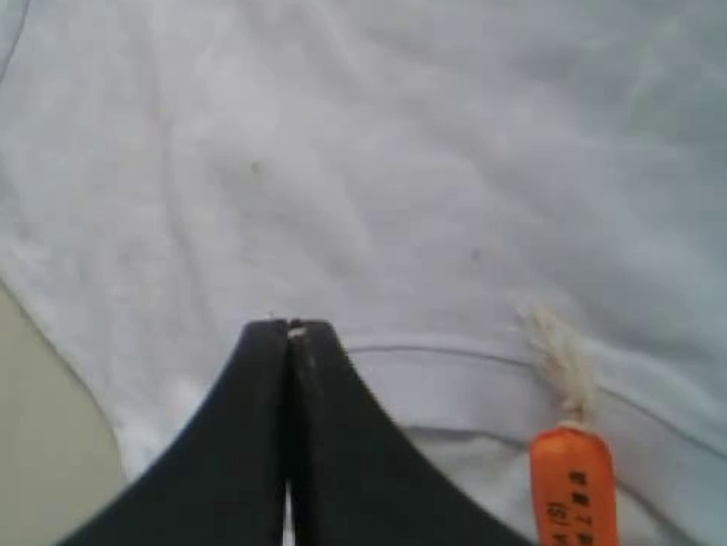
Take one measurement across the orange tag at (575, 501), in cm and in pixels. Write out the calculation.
Actual size: about 1.4 cm
Edges: (534, 505), (614, 498)
Apparent size = sqrt((614 - 534)^2 + (505 - 498)^2) = 80 px
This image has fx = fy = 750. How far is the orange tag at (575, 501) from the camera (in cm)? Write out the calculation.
Distance = focal length * actual size / apparent size = 750 * 1.4 / 80 = 13.1 cm
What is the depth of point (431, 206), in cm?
17.2
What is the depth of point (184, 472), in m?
0.07
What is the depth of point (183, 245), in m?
0.22
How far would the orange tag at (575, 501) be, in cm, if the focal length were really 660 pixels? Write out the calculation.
Distance = focal length * actual size / apparent size = 660 * 1.4 / 80 = 11.5 cm
